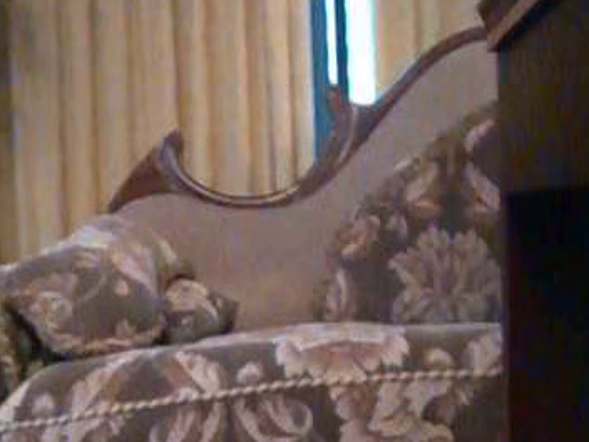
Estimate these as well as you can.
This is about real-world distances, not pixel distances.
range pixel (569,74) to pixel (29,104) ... 104.8 in
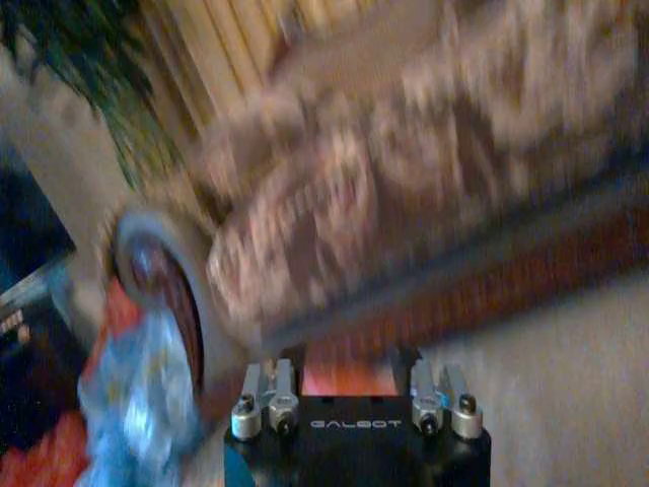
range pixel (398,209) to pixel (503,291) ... 10.4 in
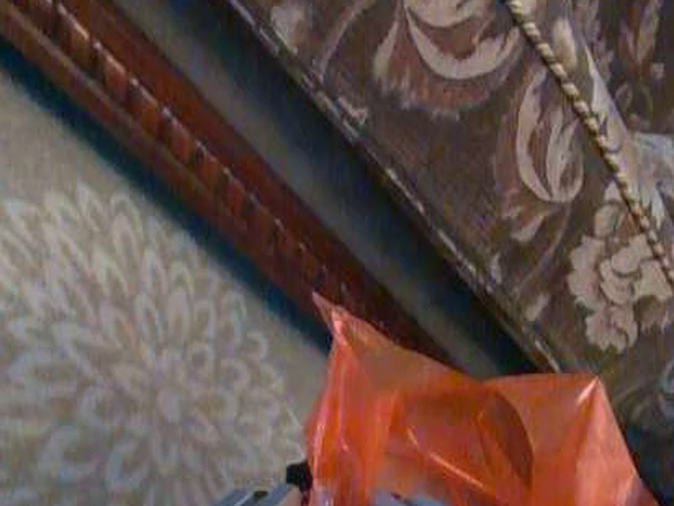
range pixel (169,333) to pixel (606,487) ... 18.6 in
